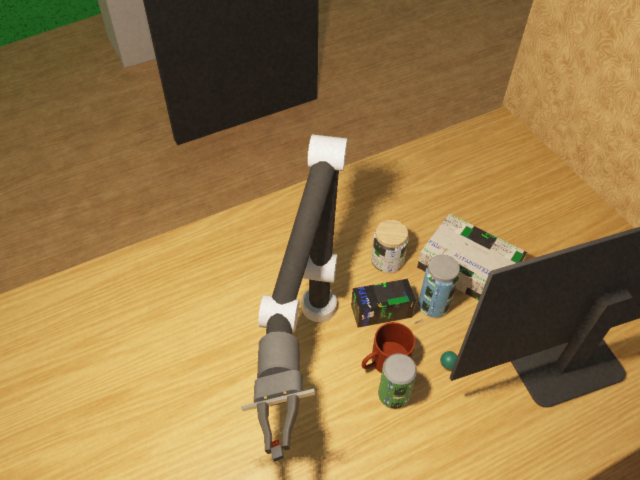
The image puts point 468,50 at a depth of 3.21 metres.
The depth of the box located at 470,253 is 1.49 metres.
Out of the jar located at 389,246 and the monitor located at 557,315, closest to the camera is the monitor.
